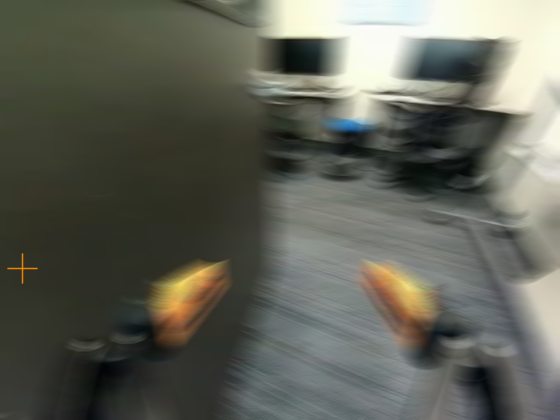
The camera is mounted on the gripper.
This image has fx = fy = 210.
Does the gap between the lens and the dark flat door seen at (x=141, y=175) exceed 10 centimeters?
yes
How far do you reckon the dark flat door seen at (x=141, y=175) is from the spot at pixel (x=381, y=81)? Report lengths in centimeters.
roughly 312 centimeters
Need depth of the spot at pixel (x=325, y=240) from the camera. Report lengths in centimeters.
roughly 155 centimeters
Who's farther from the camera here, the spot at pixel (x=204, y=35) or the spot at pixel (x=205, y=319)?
the spot at pixel (x=205, y=319)
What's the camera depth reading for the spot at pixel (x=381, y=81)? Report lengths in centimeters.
roughly 255 centimeters
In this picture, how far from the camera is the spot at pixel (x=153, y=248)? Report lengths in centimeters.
roughly 31 centimeters
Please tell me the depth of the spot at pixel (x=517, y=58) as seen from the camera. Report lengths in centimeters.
roughly 197 centimeters
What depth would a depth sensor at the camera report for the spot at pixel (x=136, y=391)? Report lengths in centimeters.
roughly 8 centimeters
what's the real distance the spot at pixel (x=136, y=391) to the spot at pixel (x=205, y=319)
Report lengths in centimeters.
roughly 47 centimeters
